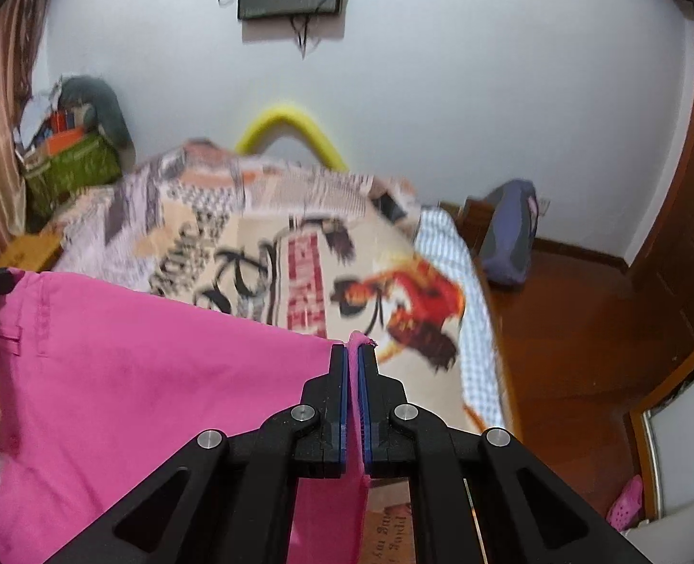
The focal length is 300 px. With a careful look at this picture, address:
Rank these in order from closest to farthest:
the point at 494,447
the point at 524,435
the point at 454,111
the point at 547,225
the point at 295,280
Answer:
the point at 494,447, the point at 295,280, the point at 524,435, the point at 454,111, the point at 547,225

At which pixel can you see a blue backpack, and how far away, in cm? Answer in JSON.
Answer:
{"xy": [510, 238], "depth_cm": 107.6}

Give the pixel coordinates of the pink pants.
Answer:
(142, 373)

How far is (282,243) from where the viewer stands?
1.342 feet

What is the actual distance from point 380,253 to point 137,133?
1605mm

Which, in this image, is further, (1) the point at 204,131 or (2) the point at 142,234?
(1) the point at 204,131

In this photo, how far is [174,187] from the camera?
46.2 cm

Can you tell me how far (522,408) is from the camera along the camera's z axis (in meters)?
0.76

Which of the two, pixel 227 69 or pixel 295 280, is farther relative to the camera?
pixel 227 69

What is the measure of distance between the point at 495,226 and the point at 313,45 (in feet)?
3.46

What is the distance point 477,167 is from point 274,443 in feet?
4.57

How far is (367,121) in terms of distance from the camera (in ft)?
3.64

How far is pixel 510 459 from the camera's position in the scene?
0.181ft

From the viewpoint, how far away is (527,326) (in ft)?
3.29

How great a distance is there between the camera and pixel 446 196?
1.31m

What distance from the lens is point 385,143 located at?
117.1 cm

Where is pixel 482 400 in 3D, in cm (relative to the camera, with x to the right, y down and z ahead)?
(16.5, 14.4, 31.2)

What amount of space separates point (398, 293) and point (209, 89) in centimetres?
131.3

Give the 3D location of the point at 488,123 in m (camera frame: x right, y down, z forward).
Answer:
(0.607, -0.680, 1.029)
